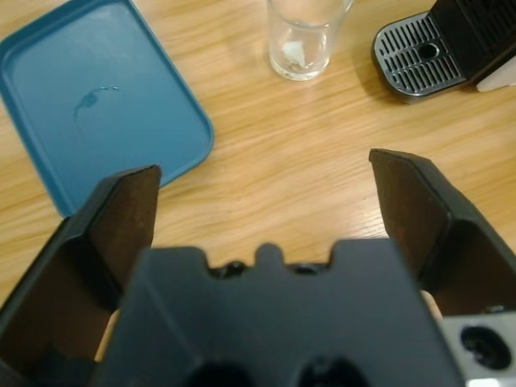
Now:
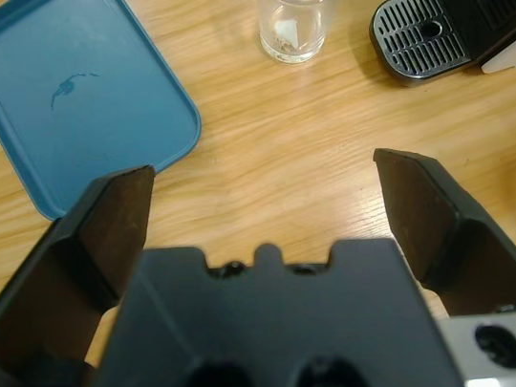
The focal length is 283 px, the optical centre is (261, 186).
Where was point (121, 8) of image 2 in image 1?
[142, 28]
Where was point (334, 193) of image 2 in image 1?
[338, 202]
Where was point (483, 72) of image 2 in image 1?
[478, 90]
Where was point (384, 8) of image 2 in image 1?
[384, 31]
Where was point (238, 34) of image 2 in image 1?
[249, 54]
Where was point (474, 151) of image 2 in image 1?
[471, 164]
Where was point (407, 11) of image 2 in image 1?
[406, 35]
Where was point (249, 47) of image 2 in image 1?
[260, 65]
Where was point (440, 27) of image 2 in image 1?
[436, 49]
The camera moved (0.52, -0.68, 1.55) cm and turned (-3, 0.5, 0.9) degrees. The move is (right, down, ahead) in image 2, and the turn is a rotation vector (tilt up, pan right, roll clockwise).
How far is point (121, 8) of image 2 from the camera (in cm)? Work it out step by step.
In image 1: (142, 28)
Lens distortion: small
With the camera's turn undone = (142, 28) rotated by (3, -0.5, -0.9) degrees = (133, 9)
Disparity in x = 133 - 121 = 12 px
Pixels from centre = 133 - 261 = -128 px
Depth = (focal length · move right - pixels from centre · move ahead) / disparity = (283 · 0.52 - (-128) · 1.55) / 12 = (147.16 - (-198.4)) / 12 = 345.56 / 12 = 28.8 cm
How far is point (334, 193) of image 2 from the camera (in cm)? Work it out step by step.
In image 1: (338, 202)
Lens distortion: small
With the camera's turn undone = (338, 202) rotated by (3, -0.5, -0.9) degrees = (335, 186)
Disparity in y = 186 - 193 = -7 px, too small to triangulate
Depth ≈ 26.7 cm
